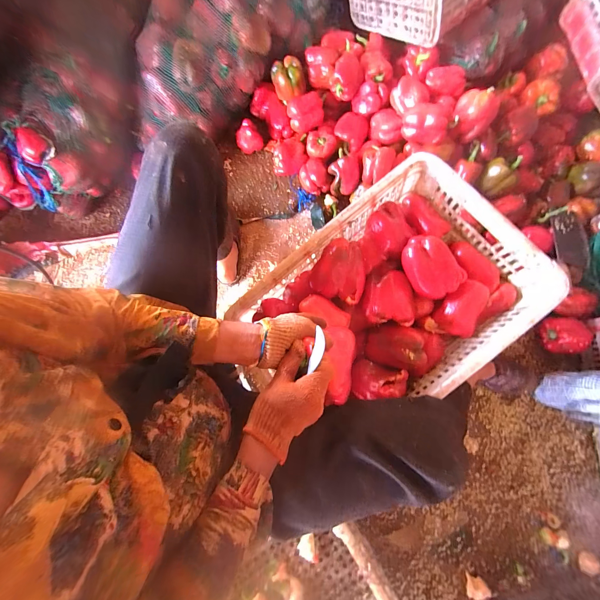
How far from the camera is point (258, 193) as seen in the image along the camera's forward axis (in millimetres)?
927

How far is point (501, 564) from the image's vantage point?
27.62 inches

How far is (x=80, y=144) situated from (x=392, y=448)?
97.7cm

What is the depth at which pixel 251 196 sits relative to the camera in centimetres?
92.5

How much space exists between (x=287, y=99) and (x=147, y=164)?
0.660 m

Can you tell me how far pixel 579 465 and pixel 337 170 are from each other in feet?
3.340

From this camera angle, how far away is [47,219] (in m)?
0.902

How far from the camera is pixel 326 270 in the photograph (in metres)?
0.569

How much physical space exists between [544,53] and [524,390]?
1.036 meters

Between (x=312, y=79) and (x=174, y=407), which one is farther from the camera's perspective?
(x=312, y=79)

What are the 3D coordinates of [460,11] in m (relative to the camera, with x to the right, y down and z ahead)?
(0.410, -0.739, 0.743)

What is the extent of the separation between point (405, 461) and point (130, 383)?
1.215ft

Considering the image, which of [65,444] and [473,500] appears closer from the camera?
[65,444]

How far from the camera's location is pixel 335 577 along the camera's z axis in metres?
0.677

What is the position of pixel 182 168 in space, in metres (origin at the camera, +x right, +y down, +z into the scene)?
(-0.166, -0.186, 0.410)

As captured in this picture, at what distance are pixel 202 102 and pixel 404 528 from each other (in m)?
1.256

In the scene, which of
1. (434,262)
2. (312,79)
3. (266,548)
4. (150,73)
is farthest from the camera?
(312,79)

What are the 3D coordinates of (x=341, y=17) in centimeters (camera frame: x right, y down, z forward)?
(13.4, -90.8, 93.0)

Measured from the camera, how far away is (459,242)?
2.038 feet

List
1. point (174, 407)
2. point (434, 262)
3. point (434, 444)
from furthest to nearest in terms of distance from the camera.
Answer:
point (434, 262) → point (434, 444) → point (174, 407)

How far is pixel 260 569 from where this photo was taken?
67.1 centimetres

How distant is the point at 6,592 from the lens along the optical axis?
136mm

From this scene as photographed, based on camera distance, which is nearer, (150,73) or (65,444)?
(65,444)
